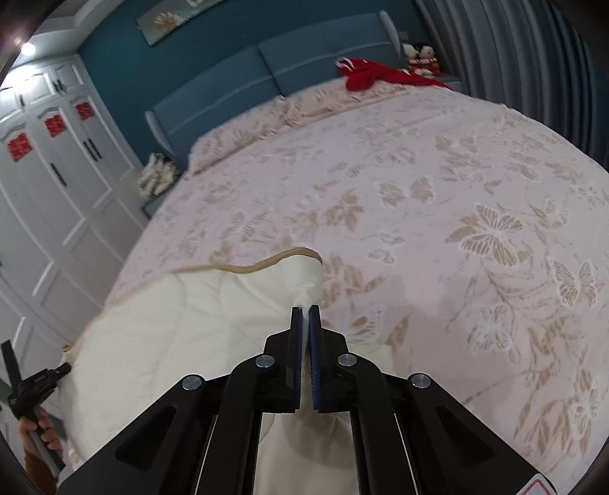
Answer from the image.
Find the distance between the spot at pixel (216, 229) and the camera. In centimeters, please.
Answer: 63.2
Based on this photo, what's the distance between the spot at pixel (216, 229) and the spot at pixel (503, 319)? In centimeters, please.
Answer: 67.2
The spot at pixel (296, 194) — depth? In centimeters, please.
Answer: 58.3
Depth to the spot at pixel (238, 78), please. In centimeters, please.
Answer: 124.7
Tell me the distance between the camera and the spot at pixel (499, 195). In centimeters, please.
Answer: 32.4
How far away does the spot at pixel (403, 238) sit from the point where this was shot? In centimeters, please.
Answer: 35.5
